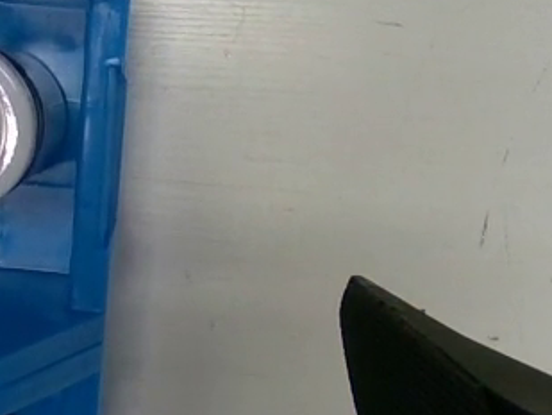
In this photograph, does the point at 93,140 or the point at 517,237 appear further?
the point at 517,237

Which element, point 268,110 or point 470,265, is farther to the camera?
point 470,265

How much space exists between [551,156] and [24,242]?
25.8 centimetres

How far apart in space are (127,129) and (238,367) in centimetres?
13.1

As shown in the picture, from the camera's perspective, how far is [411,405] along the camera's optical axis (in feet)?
0.369

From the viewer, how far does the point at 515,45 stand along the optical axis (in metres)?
0.351

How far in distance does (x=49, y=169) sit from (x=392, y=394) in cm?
23.8

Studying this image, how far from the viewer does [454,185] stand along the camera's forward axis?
1.172 feet

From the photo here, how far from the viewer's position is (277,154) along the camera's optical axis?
1.115 feet

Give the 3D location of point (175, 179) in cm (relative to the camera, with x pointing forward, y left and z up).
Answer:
(33.4, 4.8, 1.3)

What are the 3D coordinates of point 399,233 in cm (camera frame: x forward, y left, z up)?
(35.7, -5.9, -1.3)

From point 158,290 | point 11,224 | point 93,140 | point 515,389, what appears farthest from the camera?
point 158,290

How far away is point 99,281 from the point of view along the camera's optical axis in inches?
11.01

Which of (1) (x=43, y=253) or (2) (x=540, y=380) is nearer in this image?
(2) (x=540, y=380)

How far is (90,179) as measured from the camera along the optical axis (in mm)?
273

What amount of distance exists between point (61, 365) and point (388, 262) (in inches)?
6.75

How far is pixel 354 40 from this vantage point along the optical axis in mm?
338

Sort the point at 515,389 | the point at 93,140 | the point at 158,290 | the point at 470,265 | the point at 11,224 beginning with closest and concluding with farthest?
the point at 515,389 < the point at 93,140 < the point at 11,224 < the point at 158,290 < the point at 470,265

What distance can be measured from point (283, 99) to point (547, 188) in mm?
138

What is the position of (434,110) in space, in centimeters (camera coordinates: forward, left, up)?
(35.0, -7.4, 4.6)

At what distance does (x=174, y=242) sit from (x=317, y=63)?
0.109 meters

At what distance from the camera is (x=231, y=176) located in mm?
338

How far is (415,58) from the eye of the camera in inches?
13.53
